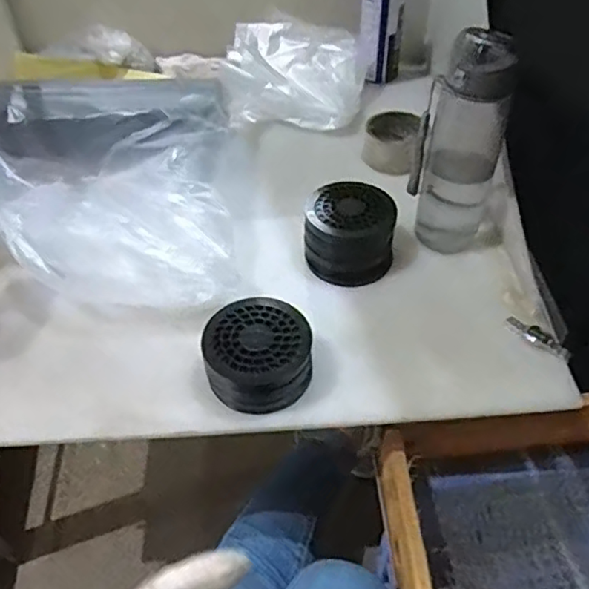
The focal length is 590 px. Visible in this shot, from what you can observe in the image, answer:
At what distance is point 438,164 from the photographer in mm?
626

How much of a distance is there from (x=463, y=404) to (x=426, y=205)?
23.4 centimetres

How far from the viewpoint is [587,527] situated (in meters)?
0.625

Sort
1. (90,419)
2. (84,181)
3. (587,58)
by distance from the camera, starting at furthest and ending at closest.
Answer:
(587,58)
(84,181)
(90,419)

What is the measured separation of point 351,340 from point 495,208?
26.2 centimetres

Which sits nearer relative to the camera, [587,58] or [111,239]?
[111,239]

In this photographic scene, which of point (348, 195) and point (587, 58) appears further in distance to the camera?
point (587, 58)

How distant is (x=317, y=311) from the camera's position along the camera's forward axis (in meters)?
0.626

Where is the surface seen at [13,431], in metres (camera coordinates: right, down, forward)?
(-0.245, 0.120, 0.516)

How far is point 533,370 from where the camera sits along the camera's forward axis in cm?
56.6

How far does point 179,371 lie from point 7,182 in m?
0.357

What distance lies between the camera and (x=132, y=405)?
0.539 meters

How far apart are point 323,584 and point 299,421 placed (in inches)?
5.44

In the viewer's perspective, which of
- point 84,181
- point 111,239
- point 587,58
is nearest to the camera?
point 111,239

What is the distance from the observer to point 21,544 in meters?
0.826

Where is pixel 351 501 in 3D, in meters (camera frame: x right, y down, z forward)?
(0.080, 0.288, 0.821)

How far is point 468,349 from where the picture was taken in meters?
0.595

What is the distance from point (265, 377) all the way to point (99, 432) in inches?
6.21

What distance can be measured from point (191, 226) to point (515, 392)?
1.187ft

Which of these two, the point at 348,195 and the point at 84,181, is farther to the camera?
the point at 84,181

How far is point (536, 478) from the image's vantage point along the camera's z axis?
2.126 feet

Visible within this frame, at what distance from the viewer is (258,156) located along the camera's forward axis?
31.65 inches

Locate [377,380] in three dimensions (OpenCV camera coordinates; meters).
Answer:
(0.081, 0.083, 0.571)
